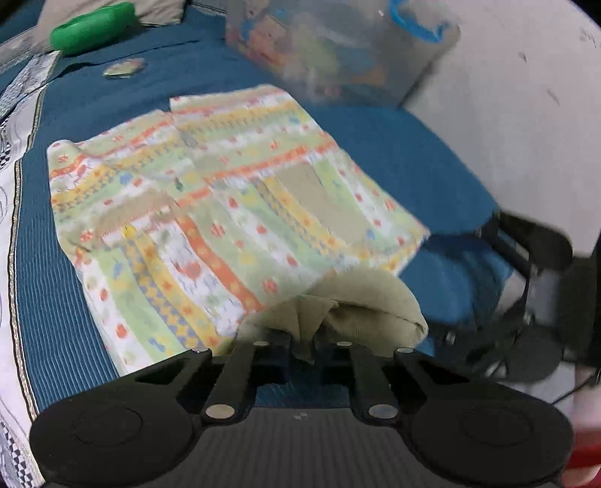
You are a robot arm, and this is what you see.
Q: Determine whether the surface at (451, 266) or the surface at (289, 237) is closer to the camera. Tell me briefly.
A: Looks like the surface at (289, 237).
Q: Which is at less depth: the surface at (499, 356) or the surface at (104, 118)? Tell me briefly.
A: Closer: the surface at (499, 356)
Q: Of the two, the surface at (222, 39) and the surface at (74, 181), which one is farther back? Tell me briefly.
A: That would be the surface at (222, 39).
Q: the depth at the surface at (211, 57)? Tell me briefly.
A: Close to 40.0 cm.
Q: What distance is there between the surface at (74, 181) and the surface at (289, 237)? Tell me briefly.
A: ~22.3 cm
